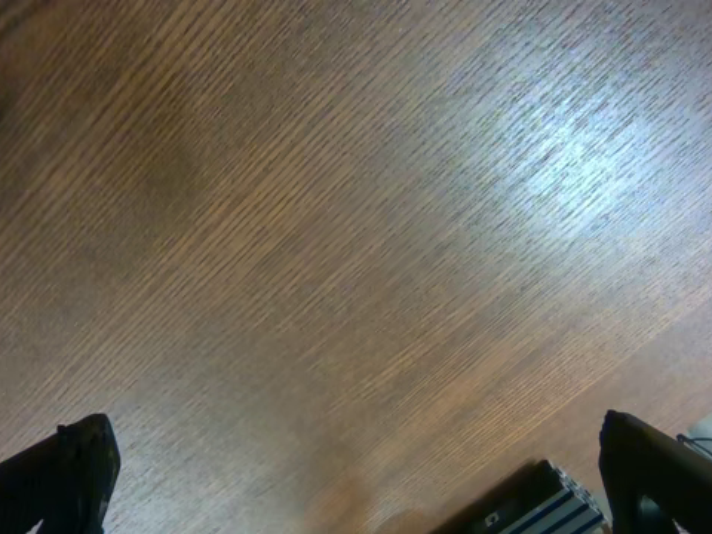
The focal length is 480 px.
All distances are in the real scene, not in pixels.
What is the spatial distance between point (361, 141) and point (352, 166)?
10 mm

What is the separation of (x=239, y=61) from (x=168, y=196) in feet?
0.182

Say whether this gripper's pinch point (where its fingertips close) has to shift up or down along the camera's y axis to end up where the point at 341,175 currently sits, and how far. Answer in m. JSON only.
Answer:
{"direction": "up", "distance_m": 0.070}

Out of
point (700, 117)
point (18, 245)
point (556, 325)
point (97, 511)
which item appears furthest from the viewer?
point (556, 325)

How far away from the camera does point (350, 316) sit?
0.718ft

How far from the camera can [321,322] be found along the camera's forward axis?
21.8cm

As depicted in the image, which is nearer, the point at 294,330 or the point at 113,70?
the point at 113,70

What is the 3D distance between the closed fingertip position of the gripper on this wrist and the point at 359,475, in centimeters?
20.1

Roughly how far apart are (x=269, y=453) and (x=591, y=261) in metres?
0.189

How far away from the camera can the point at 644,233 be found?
22.6 centimetres

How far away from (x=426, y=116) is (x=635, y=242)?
124 mm

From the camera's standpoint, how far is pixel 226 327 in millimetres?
210

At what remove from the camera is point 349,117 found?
0.573ft

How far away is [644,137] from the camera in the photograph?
20.1cm

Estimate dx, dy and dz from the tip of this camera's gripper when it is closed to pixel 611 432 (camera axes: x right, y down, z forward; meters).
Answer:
(0.047, -0.005, -0.009)

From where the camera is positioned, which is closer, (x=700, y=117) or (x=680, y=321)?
(x=700, y=117)

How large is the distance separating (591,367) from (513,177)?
0.431 feet

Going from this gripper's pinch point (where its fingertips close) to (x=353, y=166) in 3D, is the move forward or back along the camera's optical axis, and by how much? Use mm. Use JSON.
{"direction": "forward", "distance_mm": 89}

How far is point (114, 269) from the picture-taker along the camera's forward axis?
18.7 centimetres

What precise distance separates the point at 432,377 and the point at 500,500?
5.18 inches

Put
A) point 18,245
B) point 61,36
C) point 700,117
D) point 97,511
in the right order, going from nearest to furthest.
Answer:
point 97,511
point 61,36
point 18,245
point 700,117

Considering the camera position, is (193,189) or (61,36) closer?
(61,36)

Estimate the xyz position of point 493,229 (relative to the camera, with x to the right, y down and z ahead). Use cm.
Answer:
(5.9, -1.6, 21.0)

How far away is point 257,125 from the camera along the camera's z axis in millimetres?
170

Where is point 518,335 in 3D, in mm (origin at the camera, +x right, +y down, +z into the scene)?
(82, 35, 244)

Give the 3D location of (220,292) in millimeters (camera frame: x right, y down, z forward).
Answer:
(-57, 11, 201)

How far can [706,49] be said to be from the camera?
0.187m
